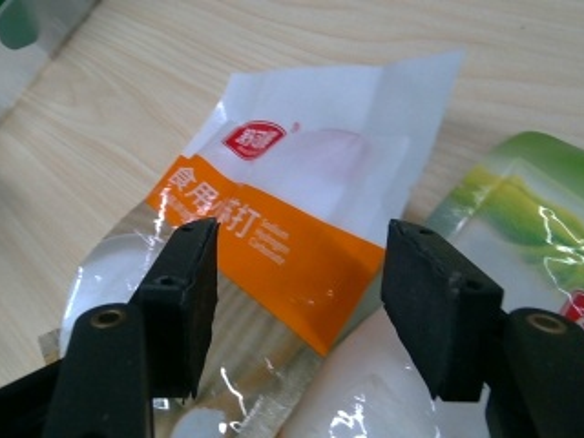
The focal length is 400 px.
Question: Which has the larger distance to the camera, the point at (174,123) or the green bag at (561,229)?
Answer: point at (174,123)

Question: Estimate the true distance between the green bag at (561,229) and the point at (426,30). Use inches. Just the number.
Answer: 4.9

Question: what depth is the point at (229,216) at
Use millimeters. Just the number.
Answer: 163

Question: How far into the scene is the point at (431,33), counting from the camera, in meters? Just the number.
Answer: 0.208

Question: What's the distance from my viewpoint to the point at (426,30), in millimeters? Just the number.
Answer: 210

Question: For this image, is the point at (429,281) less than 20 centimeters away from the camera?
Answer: yes

